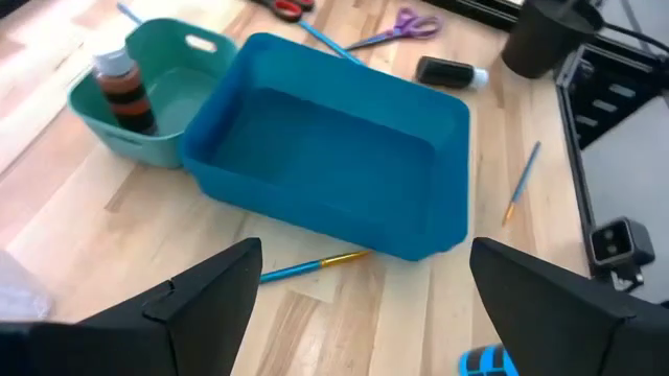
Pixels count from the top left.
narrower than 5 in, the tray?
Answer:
No
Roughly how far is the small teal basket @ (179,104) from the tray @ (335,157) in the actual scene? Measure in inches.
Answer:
7.1 in
